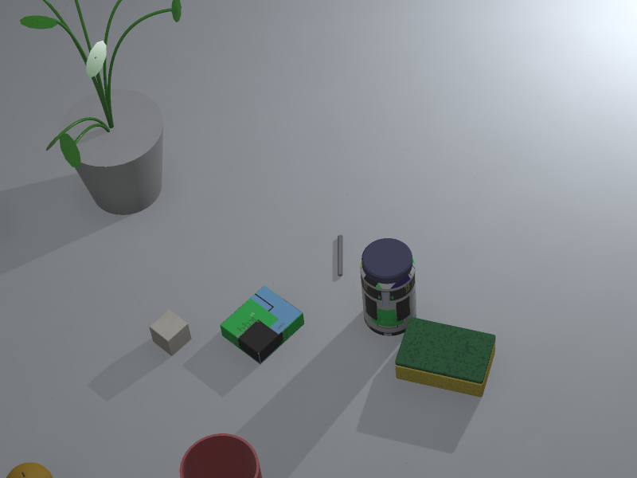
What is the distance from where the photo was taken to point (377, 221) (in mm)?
2058

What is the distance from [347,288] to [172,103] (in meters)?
0.43

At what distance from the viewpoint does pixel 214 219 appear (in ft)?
6.82

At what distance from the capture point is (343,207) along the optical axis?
2077mm

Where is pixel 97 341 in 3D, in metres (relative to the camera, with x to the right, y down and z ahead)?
(-0.289, 0.134, 1.966)

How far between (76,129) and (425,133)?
497 mm

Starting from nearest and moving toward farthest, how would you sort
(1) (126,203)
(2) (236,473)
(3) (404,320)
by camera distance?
1. (2) (236,473)
2. (3) (404,320)
3. (1) (126,203)

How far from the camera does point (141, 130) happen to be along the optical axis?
2.02 meters

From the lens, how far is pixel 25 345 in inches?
77.56

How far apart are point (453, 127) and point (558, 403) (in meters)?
0.48

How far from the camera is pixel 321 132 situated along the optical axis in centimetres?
216.6

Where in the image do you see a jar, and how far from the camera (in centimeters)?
(388, 286), 185.2 centimeters

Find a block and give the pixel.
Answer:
(169, 332)

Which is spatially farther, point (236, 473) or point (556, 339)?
point (556, 339)

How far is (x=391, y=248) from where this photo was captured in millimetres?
1865

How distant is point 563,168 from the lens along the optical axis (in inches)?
82.43

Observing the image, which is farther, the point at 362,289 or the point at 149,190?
the point at 149,190

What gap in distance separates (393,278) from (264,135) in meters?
0.42

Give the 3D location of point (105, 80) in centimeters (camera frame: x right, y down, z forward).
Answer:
(-27.8, -20.6, 196.1)
